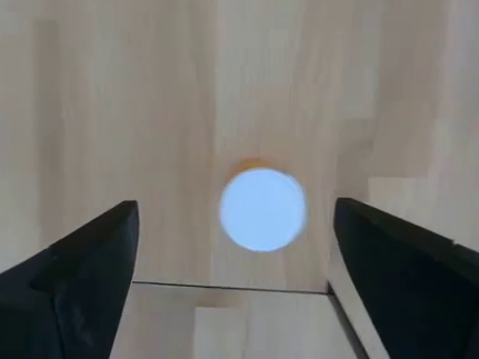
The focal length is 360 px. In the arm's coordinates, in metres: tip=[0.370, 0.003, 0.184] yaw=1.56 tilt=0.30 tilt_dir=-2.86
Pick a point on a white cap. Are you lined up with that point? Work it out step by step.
White cap: pixel (263, 207)
Spot straight below the gripper: (237, 181)
Gap right in the image ~ 0.014 m
Gap up in the image ~ -0.014 m
Image right, in the arm's axes = (cos(yaw), sin(yaw)) = (cos(1.56), sin(1.56)) = (0.011, 1.000)
Image up, in the arm's axes = (-sin(yaw), cos(yaw)) = (-1.000, 0.011)
Move = gap right * image right + gap up * image up = 0.014 * (0.011, 1.000) + (-0.014) * (-1.000, 0.011) = (0.014, 0.014) m
Goal = tip + move = (0.370, 0.003) + (0.014, 0.014) = (0.384, 0.017) m
Distance to move = sqrt(0.014**2 + 0.014**2) = 0.01980 m
Lined up (within 0.02 m)? 0.01980 < 0.02, so yes
